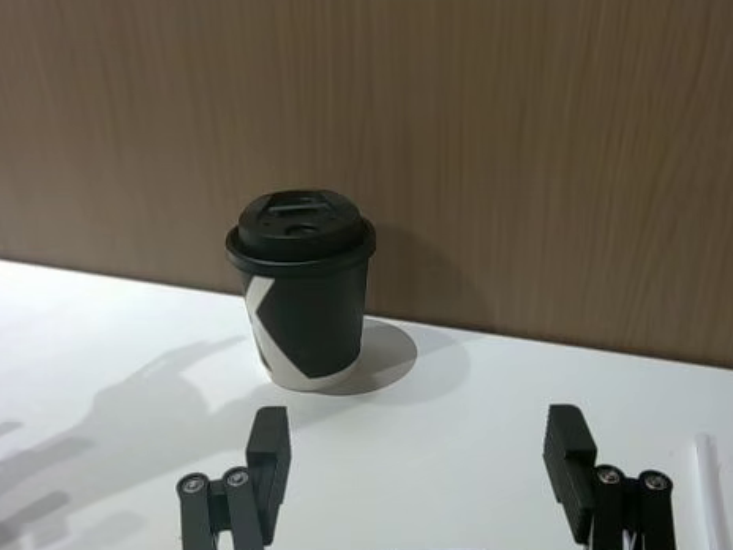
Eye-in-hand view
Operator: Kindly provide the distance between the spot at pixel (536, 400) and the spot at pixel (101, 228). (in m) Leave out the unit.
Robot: 0.384
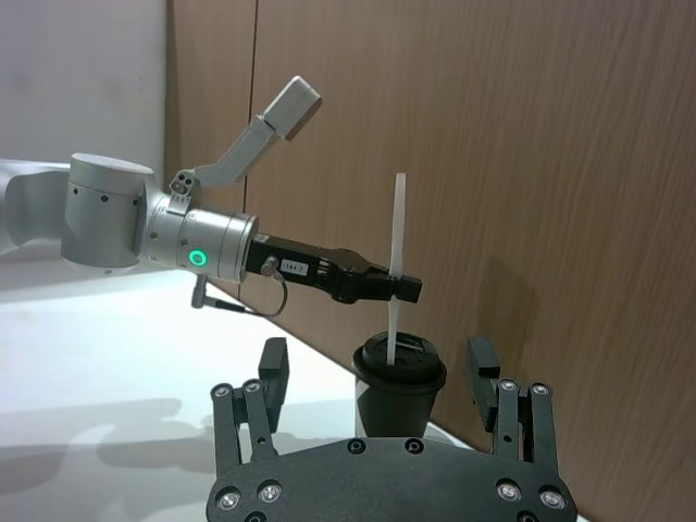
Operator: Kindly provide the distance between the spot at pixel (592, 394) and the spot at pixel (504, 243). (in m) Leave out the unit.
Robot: 0.150
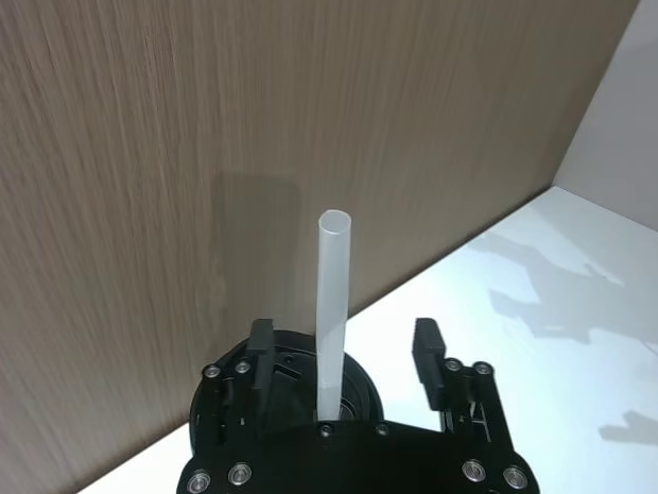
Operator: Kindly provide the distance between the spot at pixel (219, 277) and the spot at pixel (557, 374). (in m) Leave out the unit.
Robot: 0.300
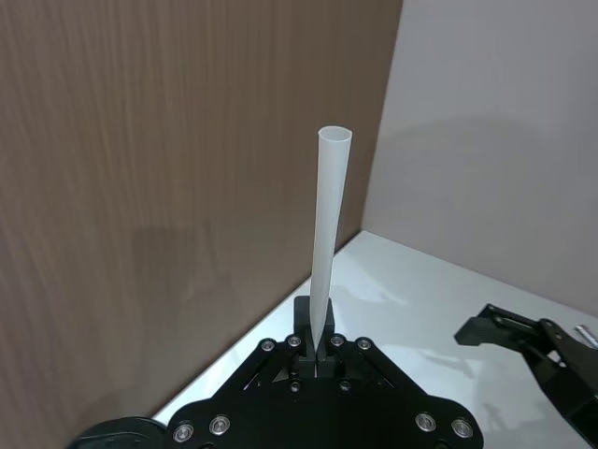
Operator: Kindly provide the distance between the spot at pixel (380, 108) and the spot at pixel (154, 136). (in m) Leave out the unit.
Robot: 0.471
